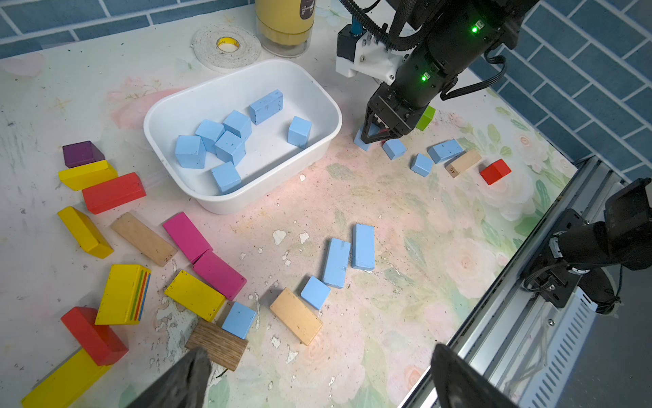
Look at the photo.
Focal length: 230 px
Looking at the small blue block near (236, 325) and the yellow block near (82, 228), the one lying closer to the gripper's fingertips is the small blue block.
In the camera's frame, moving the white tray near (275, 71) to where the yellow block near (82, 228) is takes 19.9 cm left, 22.2 cm down and 9.5 cm back.
